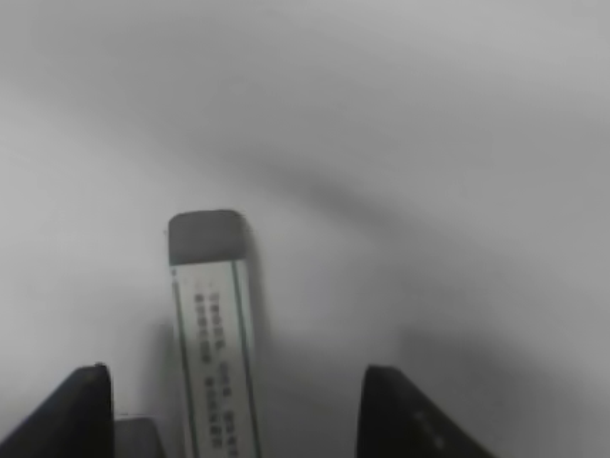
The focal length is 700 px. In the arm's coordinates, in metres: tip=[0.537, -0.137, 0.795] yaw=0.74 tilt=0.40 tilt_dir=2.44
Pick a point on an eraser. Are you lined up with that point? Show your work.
Eraser: pixel (219, 376)
Going straight down, the gripper lands at: (236, 389)
Offset right in the image ≈ -0.004 m
Offset up in the image ≈ 0.003 m
Image right, in the arm's axes = (cos(yaw), sin(yaw)) = (cos(0.74), sin(0.74)) = (0.738, 0.674)
Image up, in the arm's axes = (-sin(yaw), cos(yaw)) = (-0.674, 0.738)
Move = offset right * image right + offset up * image up = -0.004 * (0.738, 0.674) + 0.003 * (-0.674, 0.738) = (-0.005, 0.000) m
New position = tip + move = (0.537, -0.137) + (-0.005, 0.000) = (0.532, -0.137) m
Length of the move = sqrt((-0.005)^2 + 0.000^2) = 0.005 m
Lined up (within 0.02 m)? 0.005 < 0.02, so yes
